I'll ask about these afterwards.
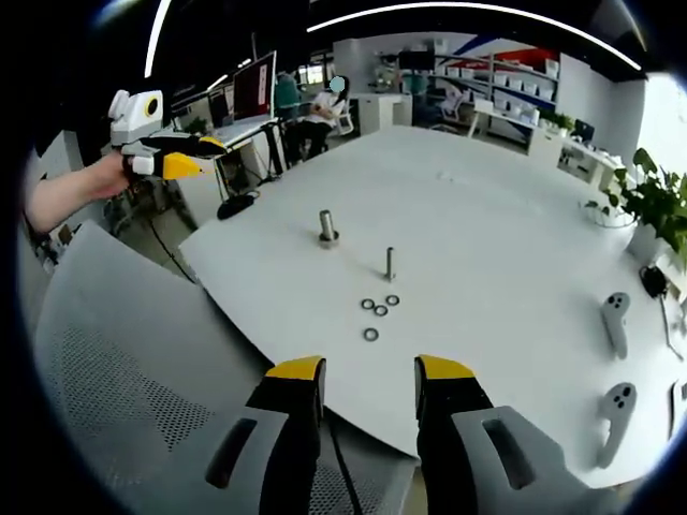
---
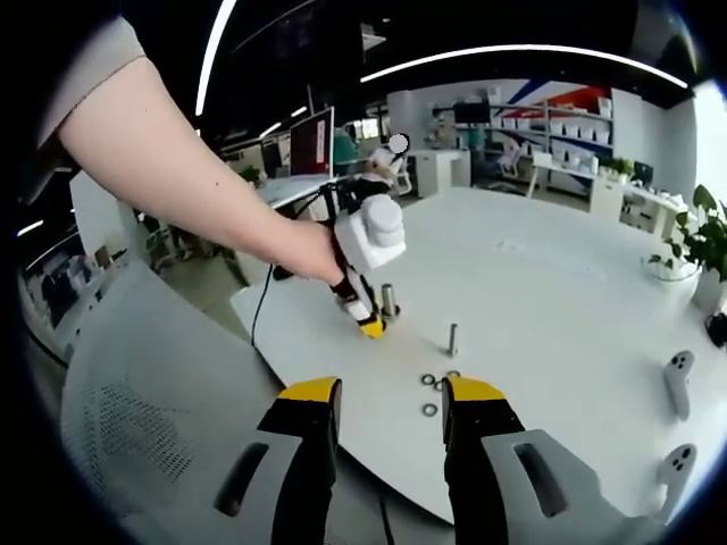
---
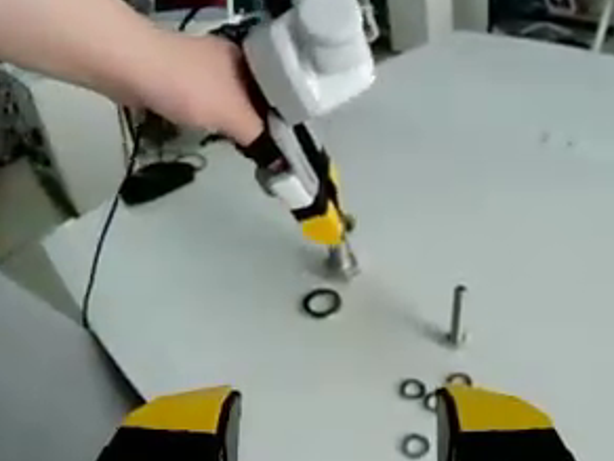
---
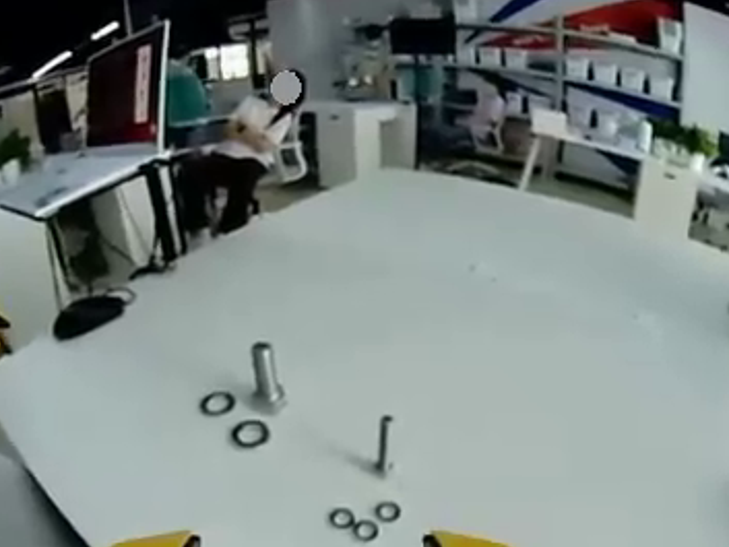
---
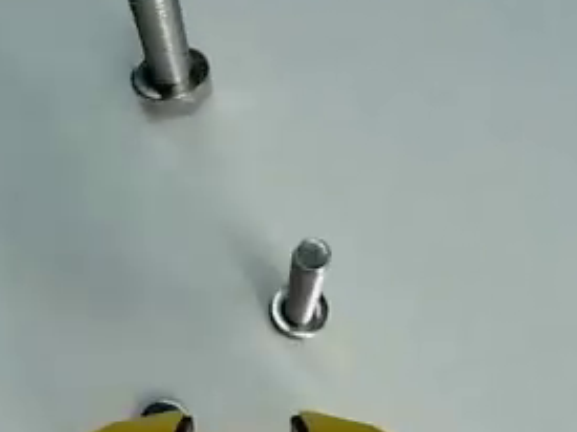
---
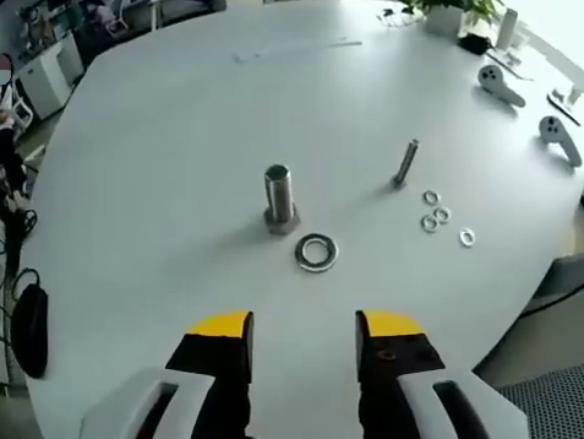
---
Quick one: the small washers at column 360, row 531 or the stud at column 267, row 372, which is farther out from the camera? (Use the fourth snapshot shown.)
The stud
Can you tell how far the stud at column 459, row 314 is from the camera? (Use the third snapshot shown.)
12.1 inches
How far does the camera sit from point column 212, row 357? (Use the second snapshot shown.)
13.9 inches
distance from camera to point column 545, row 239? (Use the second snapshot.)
22.9 inches
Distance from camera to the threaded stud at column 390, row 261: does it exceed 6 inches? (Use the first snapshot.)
Yep
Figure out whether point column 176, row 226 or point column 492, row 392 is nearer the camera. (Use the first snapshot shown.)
Point column 492, row 392
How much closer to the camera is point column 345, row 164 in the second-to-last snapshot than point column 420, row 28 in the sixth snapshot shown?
17.1 inches
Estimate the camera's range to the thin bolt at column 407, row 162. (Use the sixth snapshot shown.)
8.9 inches
